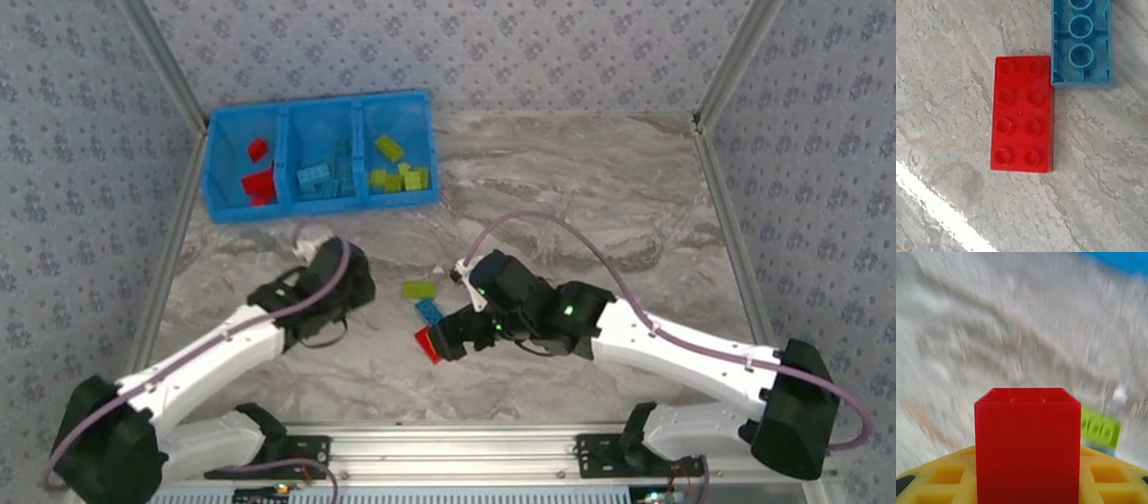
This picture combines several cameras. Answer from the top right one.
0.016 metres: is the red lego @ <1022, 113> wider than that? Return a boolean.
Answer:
true
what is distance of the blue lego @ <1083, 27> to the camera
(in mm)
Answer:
I'd say 231 millimetres.
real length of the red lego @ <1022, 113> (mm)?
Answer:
Best guess, 63 millimetres.
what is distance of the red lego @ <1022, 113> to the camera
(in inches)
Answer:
About 9.0 inches from the camera.
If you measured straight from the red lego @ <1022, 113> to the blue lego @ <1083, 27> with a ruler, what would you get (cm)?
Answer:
About 5.8 centimetres, straight-line.
